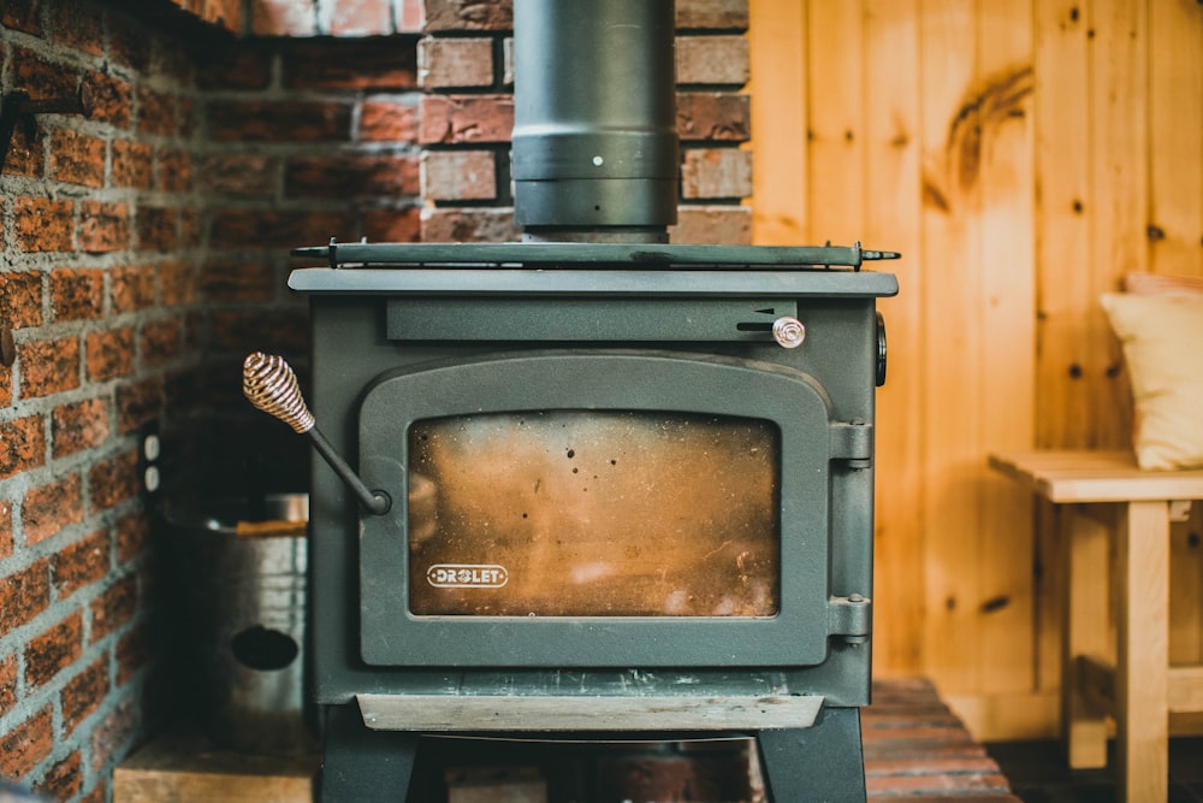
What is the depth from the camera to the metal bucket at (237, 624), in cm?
175.6
